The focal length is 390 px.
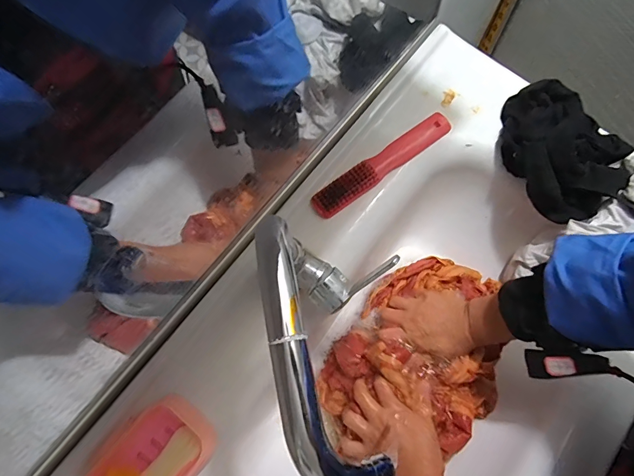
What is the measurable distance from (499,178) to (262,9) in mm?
355

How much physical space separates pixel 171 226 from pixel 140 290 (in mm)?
404

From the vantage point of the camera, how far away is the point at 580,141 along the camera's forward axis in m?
0.450

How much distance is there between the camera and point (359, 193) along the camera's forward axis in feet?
1.572

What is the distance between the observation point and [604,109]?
0.745 m

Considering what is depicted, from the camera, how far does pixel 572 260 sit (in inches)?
12.98

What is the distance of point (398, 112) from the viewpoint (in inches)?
21.44

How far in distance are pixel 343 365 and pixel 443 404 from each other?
0.132 m

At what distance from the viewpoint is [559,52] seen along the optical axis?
2.570 feet

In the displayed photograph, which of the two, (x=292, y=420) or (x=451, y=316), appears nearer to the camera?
(x=292, y=420)

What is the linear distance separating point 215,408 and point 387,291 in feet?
0.868

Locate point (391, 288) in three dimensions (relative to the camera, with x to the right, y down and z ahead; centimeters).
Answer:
(10.5, 6.9, 53.4)

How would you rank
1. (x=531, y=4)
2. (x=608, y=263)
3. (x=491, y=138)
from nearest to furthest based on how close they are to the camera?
(x=608, y=263) < (x=491, y=138) < (x=531, y=4)

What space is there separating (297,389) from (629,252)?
0.910ft

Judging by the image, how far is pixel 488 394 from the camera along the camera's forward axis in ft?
1.630

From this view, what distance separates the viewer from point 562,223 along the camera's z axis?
468 mm

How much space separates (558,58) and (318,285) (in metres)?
0.773

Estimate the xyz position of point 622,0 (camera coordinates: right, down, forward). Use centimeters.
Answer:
(53.3, -41.3, 63.5)

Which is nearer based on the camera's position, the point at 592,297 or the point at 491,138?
the point at 592,297

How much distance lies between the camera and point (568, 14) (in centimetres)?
73.9

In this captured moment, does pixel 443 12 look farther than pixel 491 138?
Yes

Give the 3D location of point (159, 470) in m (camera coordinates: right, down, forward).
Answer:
(-0.158, 0.235, 0.410)

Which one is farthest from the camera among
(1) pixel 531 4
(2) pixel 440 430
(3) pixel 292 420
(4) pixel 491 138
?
(1) pixel 531 4
